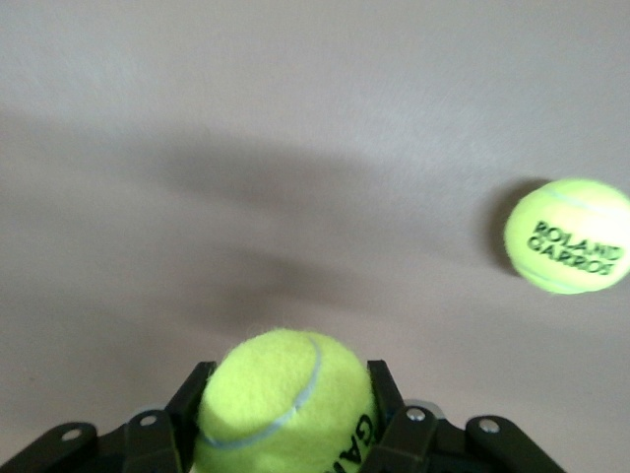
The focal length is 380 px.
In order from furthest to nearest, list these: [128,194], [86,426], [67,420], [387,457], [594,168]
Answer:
[67,420], [128,194], [594,168], [86,426], [387,457]

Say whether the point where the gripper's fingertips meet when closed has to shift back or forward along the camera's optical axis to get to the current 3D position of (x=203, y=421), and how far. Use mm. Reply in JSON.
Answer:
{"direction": "back", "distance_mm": 53}

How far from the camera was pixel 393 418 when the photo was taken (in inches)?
4.40

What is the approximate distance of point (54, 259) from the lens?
29.5 centimetres

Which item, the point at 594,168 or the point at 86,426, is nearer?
the point at 86,426

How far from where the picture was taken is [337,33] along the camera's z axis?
0.245 meters

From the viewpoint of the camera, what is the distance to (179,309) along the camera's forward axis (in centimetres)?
29.4

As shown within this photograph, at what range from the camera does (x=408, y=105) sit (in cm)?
25.0

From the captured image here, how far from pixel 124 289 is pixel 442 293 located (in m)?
0.241

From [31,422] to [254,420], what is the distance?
344 millimetres

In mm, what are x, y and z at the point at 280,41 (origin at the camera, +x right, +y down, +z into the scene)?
(-24, -129, 248)

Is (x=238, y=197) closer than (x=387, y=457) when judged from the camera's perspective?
No

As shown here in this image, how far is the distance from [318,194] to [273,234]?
4.4 centimetres

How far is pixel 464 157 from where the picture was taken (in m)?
0.254

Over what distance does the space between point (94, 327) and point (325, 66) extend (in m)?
0.267

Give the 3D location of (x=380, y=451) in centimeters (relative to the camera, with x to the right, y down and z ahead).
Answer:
(1.5, 5.0, 8.8)

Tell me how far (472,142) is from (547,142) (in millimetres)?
48

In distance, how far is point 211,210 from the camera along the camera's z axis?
0.276 metres

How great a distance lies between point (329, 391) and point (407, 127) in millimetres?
195

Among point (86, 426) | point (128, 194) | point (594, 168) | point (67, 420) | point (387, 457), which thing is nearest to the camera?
point (387, 457)

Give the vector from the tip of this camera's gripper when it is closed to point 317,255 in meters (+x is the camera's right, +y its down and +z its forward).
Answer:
(0.011, -0.047, 0.113)

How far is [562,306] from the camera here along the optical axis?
269 mm

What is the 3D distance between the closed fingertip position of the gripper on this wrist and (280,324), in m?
0.127

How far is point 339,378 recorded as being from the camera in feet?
0.366

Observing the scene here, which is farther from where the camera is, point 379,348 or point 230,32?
point 379,348

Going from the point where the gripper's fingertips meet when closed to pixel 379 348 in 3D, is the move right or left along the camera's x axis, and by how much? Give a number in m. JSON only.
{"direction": "right", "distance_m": 0.058}

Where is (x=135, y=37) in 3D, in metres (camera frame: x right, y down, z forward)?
(-0.123, -0.135, 0.255)
